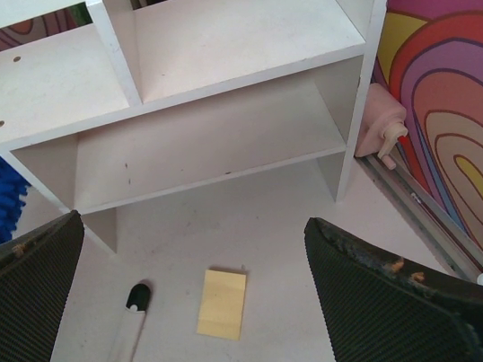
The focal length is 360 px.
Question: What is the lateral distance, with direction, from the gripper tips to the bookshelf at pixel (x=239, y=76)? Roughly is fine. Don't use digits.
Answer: thirty-three millimetres to the right

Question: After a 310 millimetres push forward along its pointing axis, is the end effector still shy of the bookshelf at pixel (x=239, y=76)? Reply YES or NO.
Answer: NO

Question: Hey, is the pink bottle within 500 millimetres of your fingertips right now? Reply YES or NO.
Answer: YES

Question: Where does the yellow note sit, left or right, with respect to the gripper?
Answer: right

